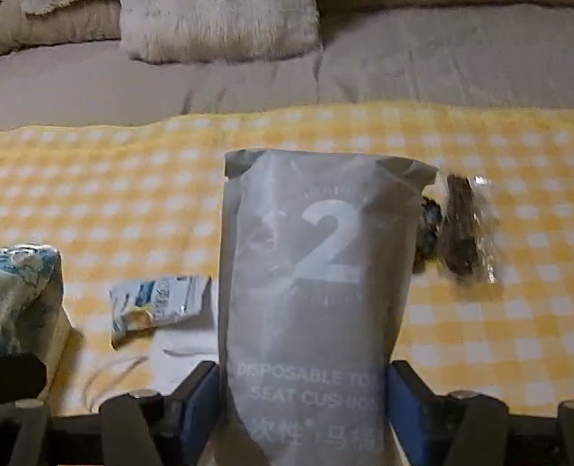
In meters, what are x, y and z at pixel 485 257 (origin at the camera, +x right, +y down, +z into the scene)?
(0.169, 0.021, 0.423)

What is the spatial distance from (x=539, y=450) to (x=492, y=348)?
0.989 feet

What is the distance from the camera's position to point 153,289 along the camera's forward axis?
1.403 feet

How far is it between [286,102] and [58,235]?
32.7 centimetres

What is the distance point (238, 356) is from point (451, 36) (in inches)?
30.27

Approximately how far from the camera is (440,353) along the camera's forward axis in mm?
360

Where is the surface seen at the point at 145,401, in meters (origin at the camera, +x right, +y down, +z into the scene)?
(-0.029, 0.034, 0.099)

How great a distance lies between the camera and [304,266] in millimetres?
134

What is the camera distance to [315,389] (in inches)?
4.89

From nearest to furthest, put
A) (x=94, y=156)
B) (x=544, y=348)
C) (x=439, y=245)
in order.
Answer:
(x=544, y=348)
(x=439, y=245)
(x=94, y=156)

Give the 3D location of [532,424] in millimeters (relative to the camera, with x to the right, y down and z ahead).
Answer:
(44, 34, 82)

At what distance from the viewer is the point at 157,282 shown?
1.429 feet

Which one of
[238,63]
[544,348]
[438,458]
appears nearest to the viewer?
[438,458]

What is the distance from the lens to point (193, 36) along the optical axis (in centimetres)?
76.4

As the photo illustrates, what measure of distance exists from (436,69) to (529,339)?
44.7cm

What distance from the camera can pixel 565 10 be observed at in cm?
80.1

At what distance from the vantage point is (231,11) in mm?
736

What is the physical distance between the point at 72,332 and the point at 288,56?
20.54 inches

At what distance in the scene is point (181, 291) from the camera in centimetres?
42.2

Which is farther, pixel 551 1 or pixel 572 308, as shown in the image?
pixel 551 1

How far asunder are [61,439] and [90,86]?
817 mm

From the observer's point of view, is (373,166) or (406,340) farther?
(406,340)

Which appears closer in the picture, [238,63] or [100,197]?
[100,197]
